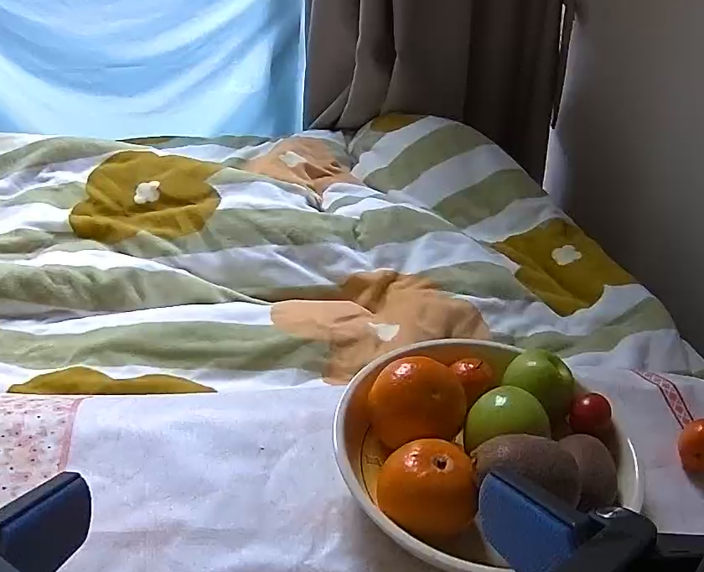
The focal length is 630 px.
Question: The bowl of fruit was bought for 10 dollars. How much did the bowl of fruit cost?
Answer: The bowl of fruit cost 10 dollars.

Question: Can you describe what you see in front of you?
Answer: A pale bowl of mixed fruit sits on a white cloth in front of a bed with a striped, flowered duvet, with a blue sheet and a dark curtain behind it.

Question: In terms of depth, which comes first from the camera: the surface at (214, 332) or the flowered duvet at (127, 257)?
Answer: the surface at (214, 332)

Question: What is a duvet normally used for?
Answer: It keeps a person warm while they sleep in bed.

Question: Identify whichever of the small orange at (701, 444) and the surface at (543, 91) lies farther from the camera.
Answer: the surface at (543, 91)

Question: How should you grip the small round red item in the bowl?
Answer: Gently, to avoid squashing it.

Question: Which of the blue sheet at (77, 23) and the cream bowl at (634, 481) is the camera farther from?
Answer: the blue sheet

